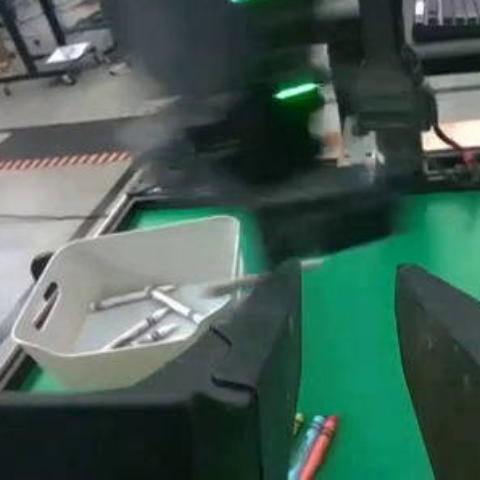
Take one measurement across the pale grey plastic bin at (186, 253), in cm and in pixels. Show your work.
Physical span ≈ 18.4 cm
Opposite edges: (14, 328), (211, 295)
Apparent span = sqrt((211 - 14)^2 + (328 - 295)^2) = 200 px
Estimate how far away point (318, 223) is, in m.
0.237
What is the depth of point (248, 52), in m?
0.205
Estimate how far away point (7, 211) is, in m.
2.538
